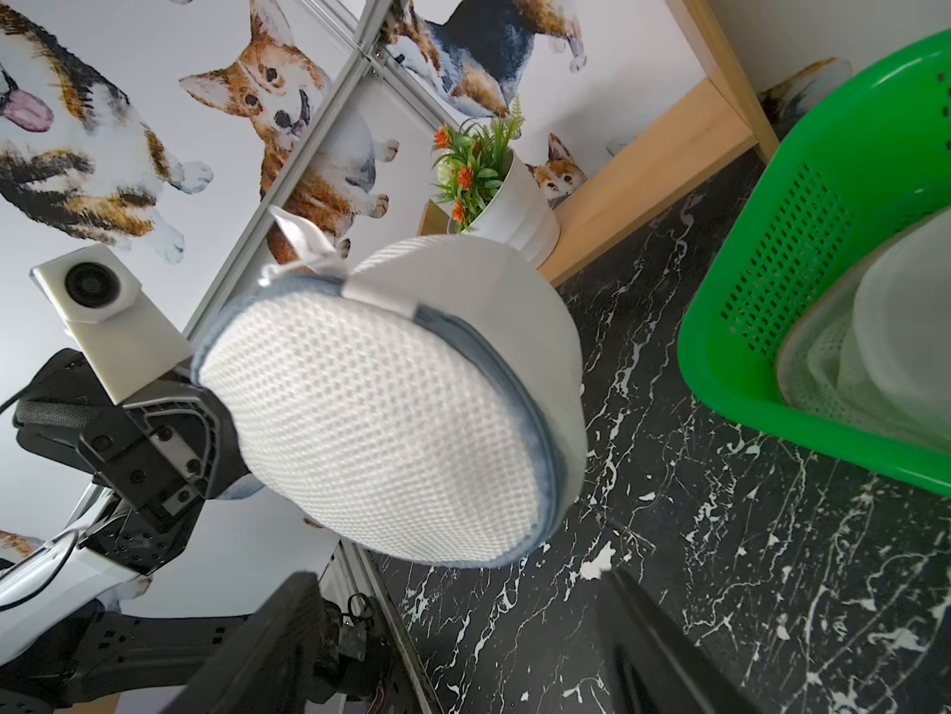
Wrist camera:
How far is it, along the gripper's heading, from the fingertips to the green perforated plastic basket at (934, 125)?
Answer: ~10.2 inches
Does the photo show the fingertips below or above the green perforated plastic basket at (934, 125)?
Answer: below
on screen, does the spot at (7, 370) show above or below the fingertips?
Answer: above
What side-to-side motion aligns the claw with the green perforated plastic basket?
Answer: right by 13.0 inches
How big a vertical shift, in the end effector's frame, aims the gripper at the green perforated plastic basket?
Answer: up by 4.0 inches
